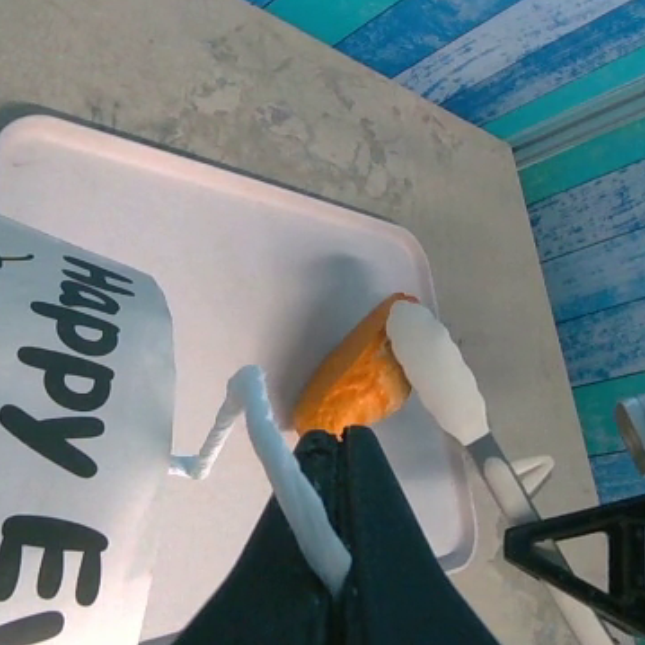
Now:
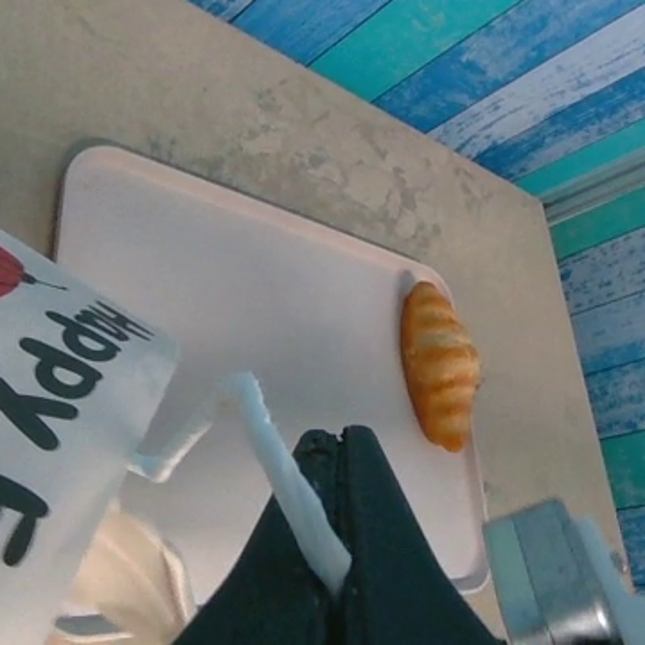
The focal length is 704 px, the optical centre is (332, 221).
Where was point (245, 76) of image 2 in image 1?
[196, 22]
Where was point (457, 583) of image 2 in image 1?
[444, 563]
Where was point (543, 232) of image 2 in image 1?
[513, 178]
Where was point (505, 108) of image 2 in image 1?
[477, 50]
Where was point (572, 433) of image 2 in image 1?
[546, 388]
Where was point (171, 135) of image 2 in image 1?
[115, 97]
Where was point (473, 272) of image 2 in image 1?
[446, 227]
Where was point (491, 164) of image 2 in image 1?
[459, 108]
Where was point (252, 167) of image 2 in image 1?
[209, 129]
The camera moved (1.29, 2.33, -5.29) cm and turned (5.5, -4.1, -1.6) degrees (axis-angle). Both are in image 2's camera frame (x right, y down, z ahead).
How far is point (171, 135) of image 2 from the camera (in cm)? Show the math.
Same point in image 1: (115, 97)
Lens distortion: small
Without the rotation = (115, 97) rotated by (-5.5, 4.1, 1.6) degrees = (174, 162)
Shift in y = 162 - 135 = 27 px
Pixels from centre = 162 - 221 = -59 px
Depth = (focal length · move down - pixels from centre · move ahead) / shift = (704 · 2.33 - (-59) · (-5.29)) / 27 = (1640.32 - 312.11) / 27 = 1328.21 / 27 = 49.2 cm
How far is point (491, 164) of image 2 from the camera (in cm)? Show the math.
Same point in image 1: (459, 108)
Lens distortion: small
Without the rotation = (459, 108) rotated by (-5.5, 4.1, 1.6) degrees = (512, 180)
Shift in x = 512 - 491 = 21 px
Pixels from centre = 512 - 332 = 180 px
Depth = (focal length · move right - pixels from centre · move ahead) / shift = (704 · 1.29 - 180 · (-5.29)) / 21 = (908.16 - (-952.2)) / 21 = 1860.36 / 21 = 88.6 cm
